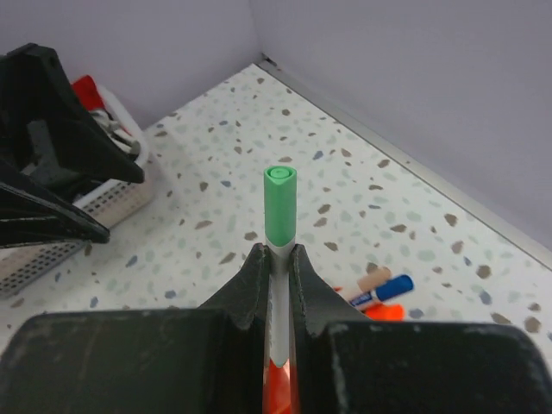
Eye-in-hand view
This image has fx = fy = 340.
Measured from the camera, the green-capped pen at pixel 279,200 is 120 millimetres away.
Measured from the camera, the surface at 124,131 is 506 millimetres away.
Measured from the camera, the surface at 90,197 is 442 millimetres away.
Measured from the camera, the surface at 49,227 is 236 millimetres away.
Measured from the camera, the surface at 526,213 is 424 millimetres away.
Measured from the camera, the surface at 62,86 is 264 millimetres away.
